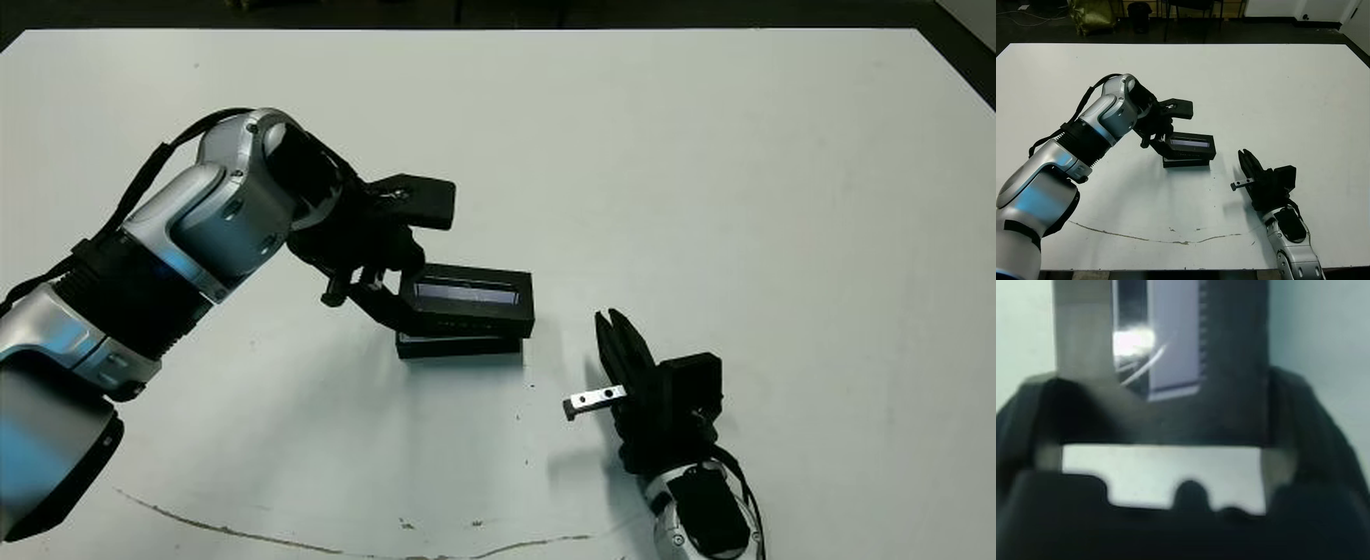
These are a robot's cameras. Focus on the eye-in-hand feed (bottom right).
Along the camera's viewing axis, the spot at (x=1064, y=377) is 4.1 inches out.
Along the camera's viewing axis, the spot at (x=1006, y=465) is 2.9 inches out.
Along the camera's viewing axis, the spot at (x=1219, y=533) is 2.1 inches out.
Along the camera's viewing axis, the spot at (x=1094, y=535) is 2.0 inches out.
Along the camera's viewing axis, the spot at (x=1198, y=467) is 6.4 inches out.
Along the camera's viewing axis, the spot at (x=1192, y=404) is 4.0 inches out.
